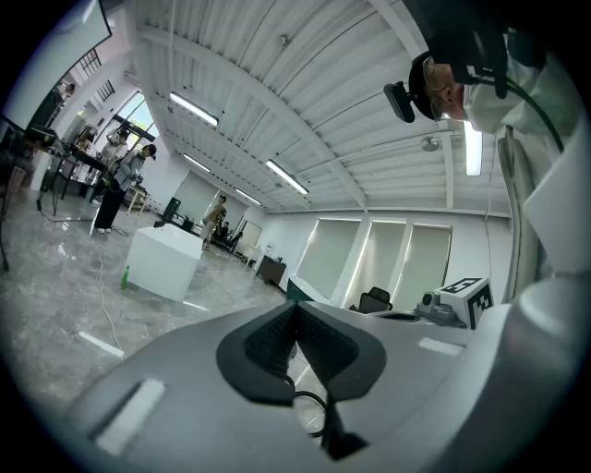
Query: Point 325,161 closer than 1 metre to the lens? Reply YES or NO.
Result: NO.
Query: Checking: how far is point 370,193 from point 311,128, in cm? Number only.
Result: 168.1
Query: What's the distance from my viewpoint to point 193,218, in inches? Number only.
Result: 177.5
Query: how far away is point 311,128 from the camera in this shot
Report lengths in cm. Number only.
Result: 182.2
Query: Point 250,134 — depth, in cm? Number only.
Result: 238.9
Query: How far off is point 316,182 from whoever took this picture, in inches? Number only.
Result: 122.1
